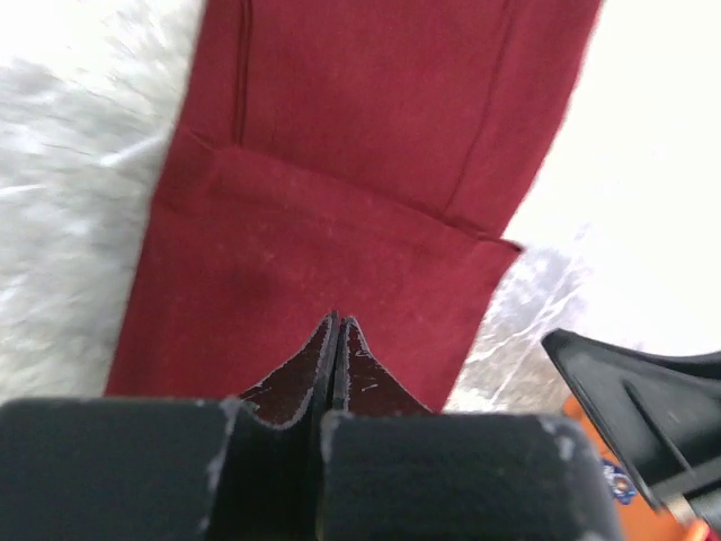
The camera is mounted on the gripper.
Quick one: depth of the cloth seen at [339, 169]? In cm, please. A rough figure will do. Around 23 cm
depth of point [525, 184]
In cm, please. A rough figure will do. Around 31 cm
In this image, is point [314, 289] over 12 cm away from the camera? Yes
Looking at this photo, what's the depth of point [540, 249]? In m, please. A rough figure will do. Around 0.39 m
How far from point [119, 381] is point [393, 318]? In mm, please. Around 158 mm
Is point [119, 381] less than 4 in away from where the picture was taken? No
